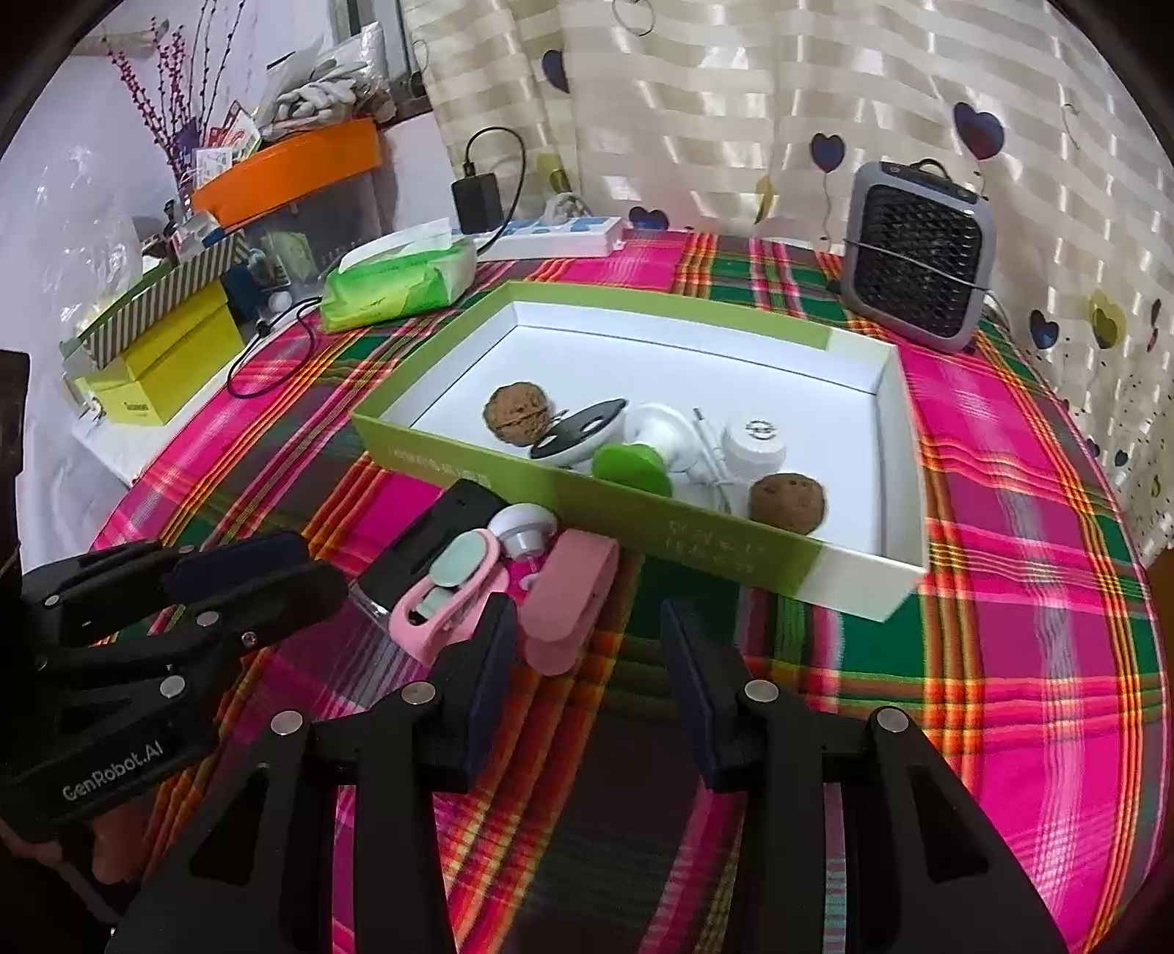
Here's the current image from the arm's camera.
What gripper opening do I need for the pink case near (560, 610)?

23 mm

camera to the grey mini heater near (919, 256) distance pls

222 mm

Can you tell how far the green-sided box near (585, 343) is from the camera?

271 mm

